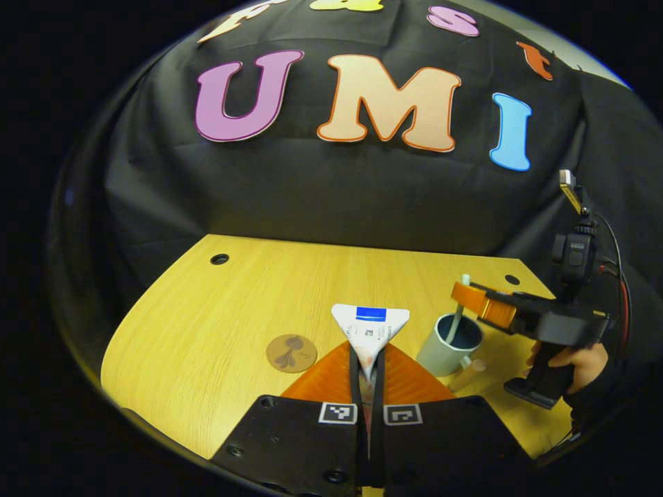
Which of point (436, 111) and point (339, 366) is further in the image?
point (436, 111)

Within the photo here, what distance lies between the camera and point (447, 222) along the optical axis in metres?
0.579

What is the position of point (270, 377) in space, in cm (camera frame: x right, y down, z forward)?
(-10.0, 21.2, 26.5)

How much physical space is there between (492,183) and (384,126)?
371 millimetres

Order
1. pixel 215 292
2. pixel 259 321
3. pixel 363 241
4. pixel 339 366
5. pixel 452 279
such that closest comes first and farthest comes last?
pixel 339 366, pixel 259 321, pixel 215 292, pixel 452 279, pixel 363 241

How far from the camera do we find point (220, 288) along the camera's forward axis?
0.435 metres

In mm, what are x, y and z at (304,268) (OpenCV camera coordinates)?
(-64, 53, 523)

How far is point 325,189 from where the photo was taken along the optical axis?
54.9 centimetres

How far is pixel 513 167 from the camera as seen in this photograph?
0.455m

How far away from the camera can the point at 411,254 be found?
0.594m

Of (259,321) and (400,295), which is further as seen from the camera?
(400,295)

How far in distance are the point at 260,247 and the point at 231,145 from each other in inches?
12.80

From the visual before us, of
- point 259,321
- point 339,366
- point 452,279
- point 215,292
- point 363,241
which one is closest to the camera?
point 339,366

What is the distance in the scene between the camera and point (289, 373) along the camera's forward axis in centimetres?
27.5

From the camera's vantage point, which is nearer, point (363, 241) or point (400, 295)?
point (400, 295)

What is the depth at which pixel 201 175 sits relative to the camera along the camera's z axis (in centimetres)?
50.7

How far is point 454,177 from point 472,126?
18.3 centimetres

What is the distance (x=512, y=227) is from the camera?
22.85 inches

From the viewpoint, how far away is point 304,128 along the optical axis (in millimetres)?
452

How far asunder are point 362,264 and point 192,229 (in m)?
0.546

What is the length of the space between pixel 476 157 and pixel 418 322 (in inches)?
20.25

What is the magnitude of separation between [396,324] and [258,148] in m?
0.535

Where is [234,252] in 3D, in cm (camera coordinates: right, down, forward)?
(-26.7, 1.3, 56.4)
